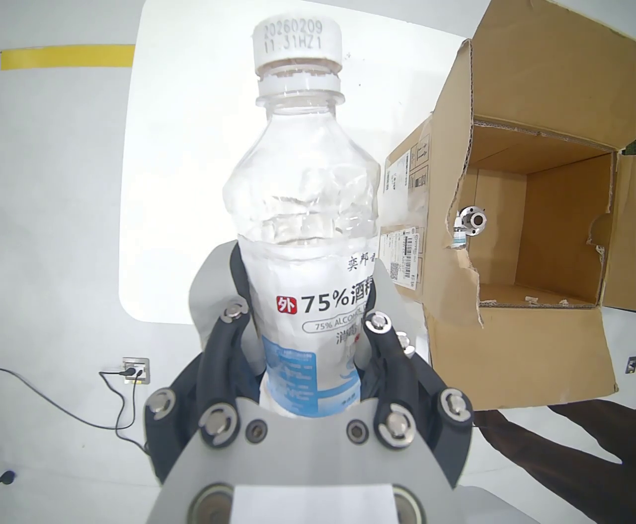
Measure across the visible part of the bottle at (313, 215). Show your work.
True span ~ 5.5 cm
Endpoints: (230, 214), (376, 216)
Apparent span = sqrt((376 - 230)**2 + (216 - 214)**2) = 146 px
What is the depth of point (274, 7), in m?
0.386
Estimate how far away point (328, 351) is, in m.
0.103
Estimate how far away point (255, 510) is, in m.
0.044
